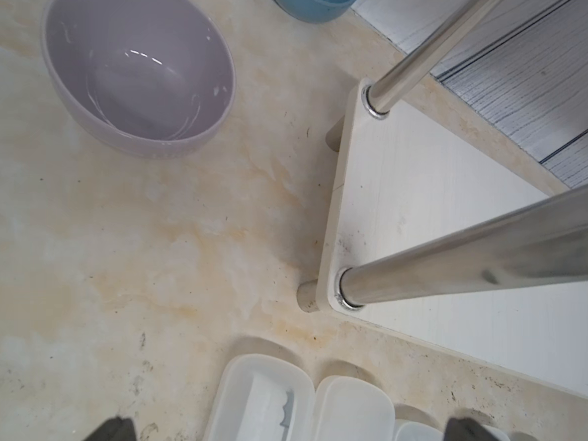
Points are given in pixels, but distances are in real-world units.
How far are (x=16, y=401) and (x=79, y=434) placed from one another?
0.132 feet

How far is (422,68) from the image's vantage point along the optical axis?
0.259 metres

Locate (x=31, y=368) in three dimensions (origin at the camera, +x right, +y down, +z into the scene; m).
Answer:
(-0.159, 0.084, 0.190)

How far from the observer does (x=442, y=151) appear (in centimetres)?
32.7

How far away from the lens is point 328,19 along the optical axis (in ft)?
1.194

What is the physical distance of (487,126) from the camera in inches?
19.51

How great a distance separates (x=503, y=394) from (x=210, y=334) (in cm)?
34.1

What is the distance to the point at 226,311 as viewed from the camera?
0.254 m

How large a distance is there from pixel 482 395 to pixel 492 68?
1.268 feet

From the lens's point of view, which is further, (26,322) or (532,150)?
(532,150)

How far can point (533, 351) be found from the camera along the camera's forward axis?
0.317 meters

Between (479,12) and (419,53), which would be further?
(419,53)

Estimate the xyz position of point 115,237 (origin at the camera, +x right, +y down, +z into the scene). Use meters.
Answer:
(-0.127, 0.012, 0.230)

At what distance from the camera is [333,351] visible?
0.290m

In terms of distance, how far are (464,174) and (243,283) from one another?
9.27 inches

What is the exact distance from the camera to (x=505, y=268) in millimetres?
142

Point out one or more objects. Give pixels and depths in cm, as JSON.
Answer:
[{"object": "lilac bowl", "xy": [137, 62], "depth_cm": 24.9}]

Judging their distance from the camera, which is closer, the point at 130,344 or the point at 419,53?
the point at 130,344
